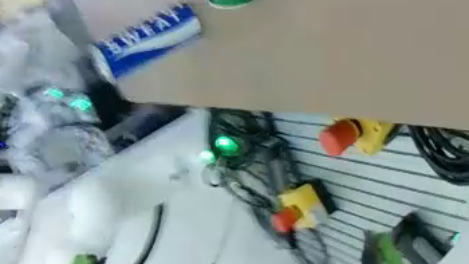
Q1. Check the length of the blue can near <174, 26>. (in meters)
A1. I'd guess 0.136m.

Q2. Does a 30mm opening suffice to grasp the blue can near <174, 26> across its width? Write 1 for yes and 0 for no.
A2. 0

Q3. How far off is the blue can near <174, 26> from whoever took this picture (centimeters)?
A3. Around 58.3cm.

